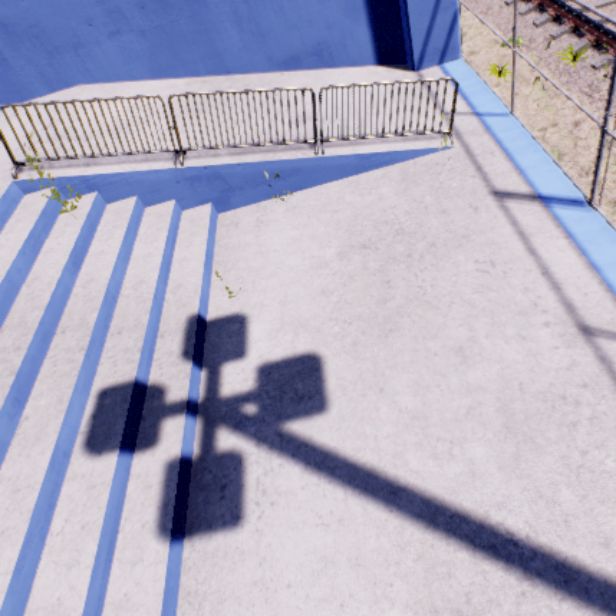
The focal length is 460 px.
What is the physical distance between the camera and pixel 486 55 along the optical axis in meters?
8.55

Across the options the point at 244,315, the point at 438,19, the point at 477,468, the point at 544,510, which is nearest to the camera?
the point at 544,510

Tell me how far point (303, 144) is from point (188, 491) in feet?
16.8

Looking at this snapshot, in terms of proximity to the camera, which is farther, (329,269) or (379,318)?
(329,269)

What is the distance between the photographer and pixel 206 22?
8.36m

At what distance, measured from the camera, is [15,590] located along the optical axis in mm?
3790

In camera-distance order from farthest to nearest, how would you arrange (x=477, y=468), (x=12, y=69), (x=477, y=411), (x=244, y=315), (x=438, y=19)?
1. (x=12, y=69)
2. (x=438, y=19)
3. (x=244, y=315)
4. (x=477, y=411)
5. (x=477, y=468)

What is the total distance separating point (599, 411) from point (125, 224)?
6.15m

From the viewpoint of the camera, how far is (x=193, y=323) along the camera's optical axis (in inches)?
223

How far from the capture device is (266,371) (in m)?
5.20

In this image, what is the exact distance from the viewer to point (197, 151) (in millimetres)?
7100

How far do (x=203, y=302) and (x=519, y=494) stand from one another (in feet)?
13.4

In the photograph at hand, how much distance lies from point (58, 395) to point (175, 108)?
5586mm

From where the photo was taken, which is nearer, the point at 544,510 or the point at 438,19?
the point at 544,510

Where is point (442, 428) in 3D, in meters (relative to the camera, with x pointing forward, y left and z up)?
(4.21, -1.24, -1.07)

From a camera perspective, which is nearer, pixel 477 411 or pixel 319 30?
pixel 477 411

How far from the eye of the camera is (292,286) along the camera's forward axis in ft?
19.4

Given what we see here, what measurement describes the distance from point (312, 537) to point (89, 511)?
1917mm

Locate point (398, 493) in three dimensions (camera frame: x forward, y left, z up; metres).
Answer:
(4.00, -0.78, -1.54)

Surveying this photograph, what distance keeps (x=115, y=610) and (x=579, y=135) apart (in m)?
7.64

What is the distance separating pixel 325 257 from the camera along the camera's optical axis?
20.0ft

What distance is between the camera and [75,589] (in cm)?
383

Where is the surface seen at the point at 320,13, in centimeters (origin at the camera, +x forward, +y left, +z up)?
(834, -26, 566)
